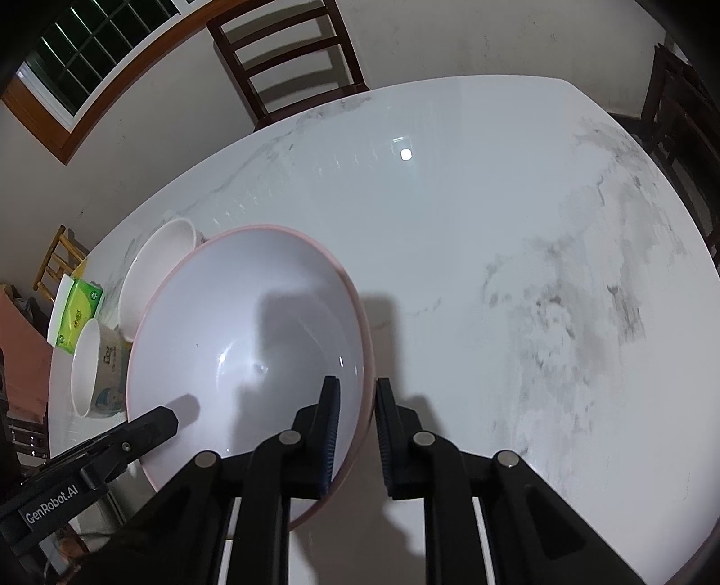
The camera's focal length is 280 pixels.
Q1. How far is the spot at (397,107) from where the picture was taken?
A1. About 27.3 cm

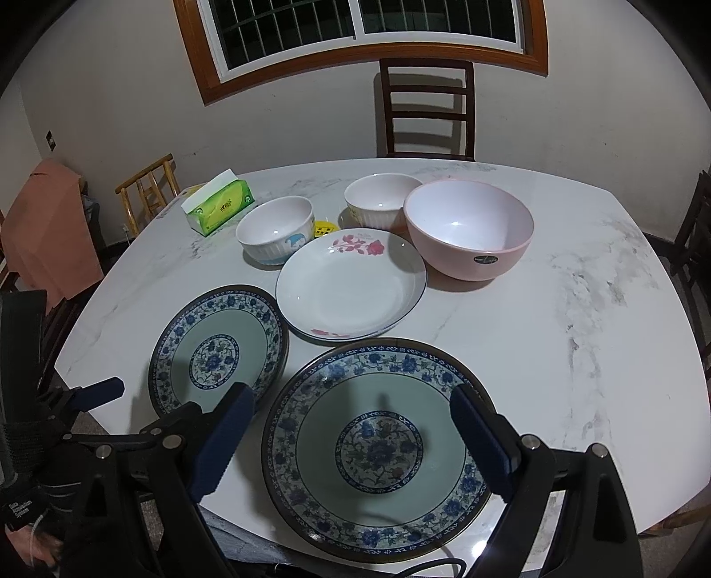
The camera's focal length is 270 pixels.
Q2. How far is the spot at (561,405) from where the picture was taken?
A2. About 19.5 cm

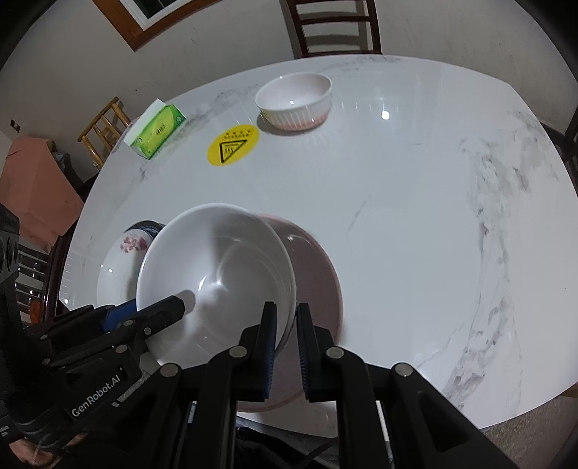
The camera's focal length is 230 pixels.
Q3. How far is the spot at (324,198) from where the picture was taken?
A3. About 26.1 cm

